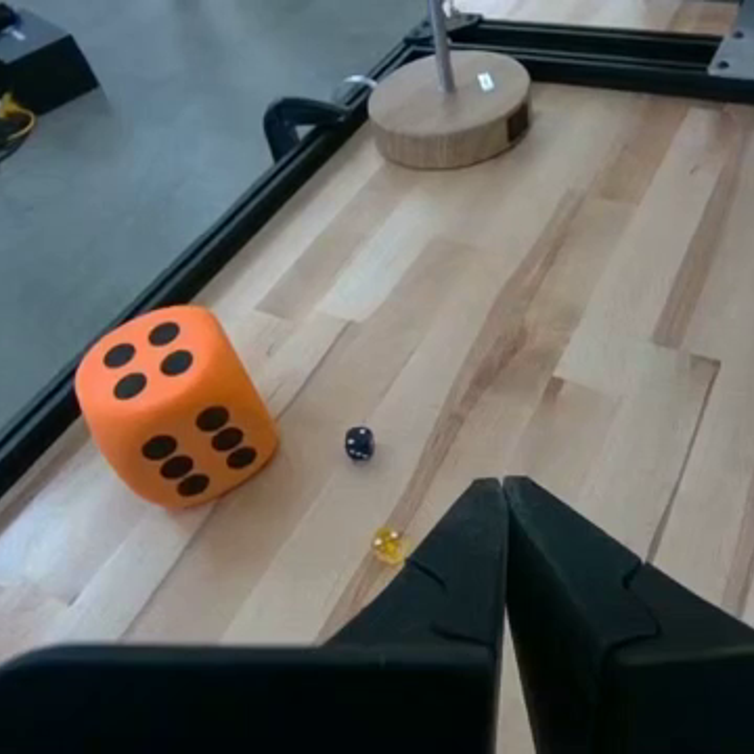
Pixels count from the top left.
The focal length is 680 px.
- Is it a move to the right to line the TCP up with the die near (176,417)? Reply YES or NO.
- NO
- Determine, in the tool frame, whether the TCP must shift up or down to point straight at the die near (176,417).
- down
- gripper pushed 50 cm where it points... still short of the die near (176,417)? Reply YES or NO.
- NO
